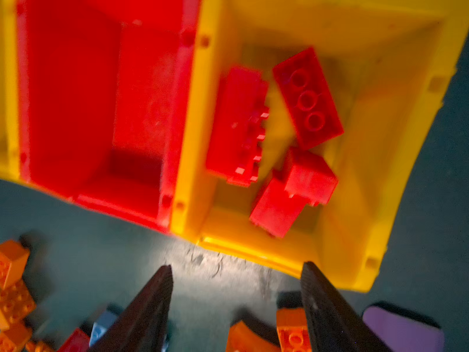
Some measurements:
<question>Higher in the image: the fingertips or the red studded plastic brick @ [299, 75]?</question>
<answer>the red studded plastic brick @ [299, 75]</answer>
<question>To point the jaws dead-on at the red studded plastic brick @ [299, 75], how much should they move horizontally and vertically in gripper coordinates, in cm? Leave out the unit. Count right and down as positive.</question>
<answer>[5.4, -7.6]</answer>
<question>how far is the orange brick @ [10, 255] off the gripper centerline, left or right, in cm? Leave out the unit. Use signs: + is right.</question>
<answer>-27.7</answer>
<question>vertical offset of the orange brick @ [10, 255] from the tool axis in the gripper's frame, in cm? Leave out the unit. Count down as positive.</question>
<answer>12.5</answer>
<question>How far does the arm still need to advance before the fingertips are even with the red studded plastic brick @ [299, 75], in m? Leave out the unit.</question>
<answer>0.095</answer>
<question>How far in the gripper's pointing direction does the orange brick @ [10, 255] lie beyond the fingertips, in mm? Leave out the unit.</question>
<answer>116</answer>
